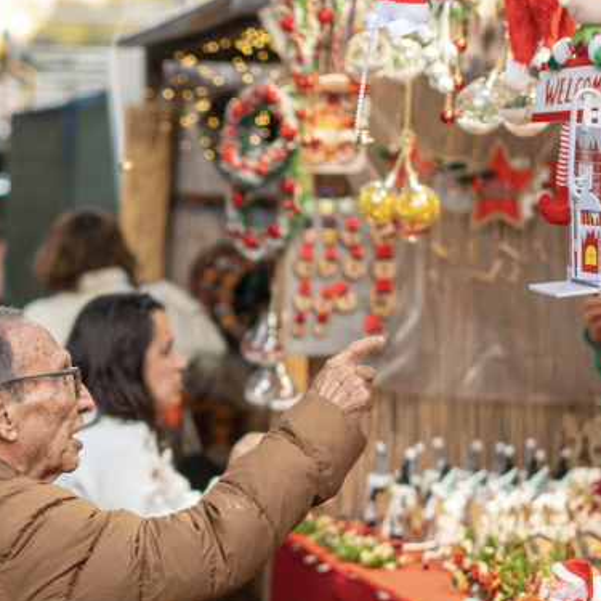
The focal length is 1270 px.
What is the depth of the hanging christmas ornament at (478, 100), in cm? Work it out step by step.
Edge pixels: (479, 78), (478, 135)
Physical span ≈ 12.5 cm
Span in pixels = √((479 - 478)² + (135 - 78)²) = 57 px
Depth = focal length × physical span / span in pixels = 1270 × 12.5 / 57 = 278.5 cm
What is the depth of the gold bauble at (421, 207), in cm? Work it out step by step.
Edge pixels: (416, 183), (416, 236)
Physical span ≈ 13.4 cm
Span in pixels = 236 - 183 = 53 px
Depth = focal length × physical span / span in pixels = 1270 × 13.4 / 53 = 321.1 cm
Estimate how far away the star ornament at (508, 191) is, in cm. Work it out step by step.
Edge pixels: (501, 145), (501, 217)
Physical span ≈ 22.1 cm
Span in pixels = 217 - 145 = 72 px
Depth = focal length × physical span / span in pixels = 1270 × 22.1 / 72 = 389.8 cm
